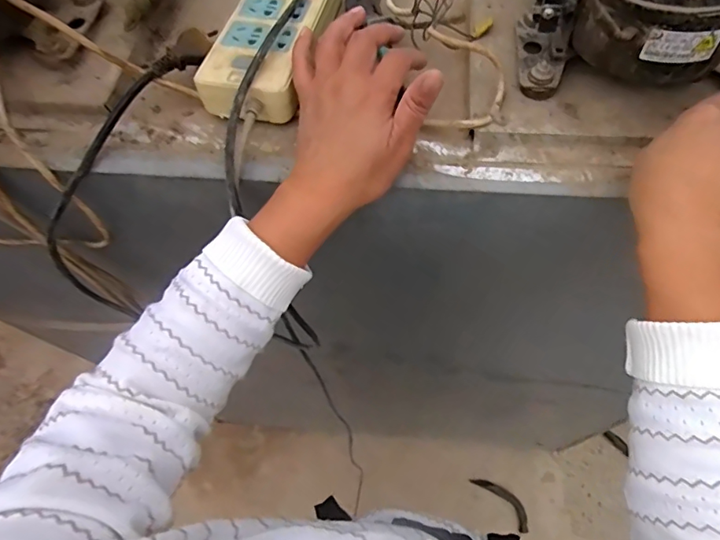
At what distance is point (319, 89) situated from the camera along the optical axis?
0.358 meters

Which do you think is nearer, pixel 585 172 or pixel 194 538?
pixel 194 538

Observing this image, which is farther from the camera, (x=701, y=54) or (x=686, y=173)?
(x=701, y=54)

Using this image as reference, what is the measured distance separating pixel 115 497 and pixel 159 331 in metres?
0.103

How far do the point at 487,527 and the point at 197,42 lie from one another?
1660mm

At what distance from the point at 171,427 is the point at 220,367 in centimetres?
4.8

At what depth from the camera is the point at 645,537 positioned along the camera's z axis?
0.947ft

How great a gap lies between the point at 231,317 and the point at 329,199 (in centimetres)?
10.7

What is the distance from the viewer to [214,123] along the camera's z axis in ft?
1.383

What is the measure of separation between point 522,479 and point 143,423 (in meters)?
1.687

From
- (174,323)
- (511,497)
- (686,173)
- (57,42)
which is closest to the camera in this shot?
(686,173)

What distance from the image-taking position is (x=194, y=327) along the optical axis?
354 millimetres

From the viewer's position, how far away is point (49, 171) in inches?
16.74

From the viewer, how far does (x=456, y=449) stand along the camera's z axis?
1.755 metres

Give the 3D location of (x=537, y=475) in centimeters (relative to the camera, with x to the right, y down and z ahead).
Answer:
(63.2, 72.0, 170.3)

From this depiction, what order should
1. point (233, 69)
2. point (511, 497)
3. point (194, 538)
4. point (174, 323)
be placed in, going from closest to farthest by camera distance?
1. point (194, 538)
2. point (174, 323)
3. point (233, 69)
4. point (511, 497)

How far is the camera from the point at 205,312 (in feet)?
1.162

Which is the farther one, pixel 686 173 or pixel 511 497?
pixel 511 497

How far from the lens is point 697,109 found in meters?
0.297

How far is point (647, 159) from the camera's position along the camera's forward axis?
1.010 feet

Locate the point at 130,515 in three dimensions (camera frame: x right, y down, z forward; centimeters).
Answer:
(-12.3, 13.3, 28.8)

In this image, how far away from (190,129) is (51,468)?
0.267m

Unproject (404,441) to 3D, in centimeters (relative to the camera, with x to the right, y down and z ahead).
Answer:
(16.4, 59.5, 173.2)
